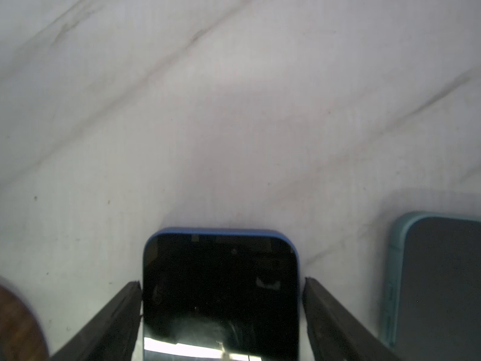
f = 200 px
How far across, left or right, is the teal-cased phone at pixel (450, 291) from the jaws?
97 mm right to line up with the teal-cased phone at pixel (450, 291).
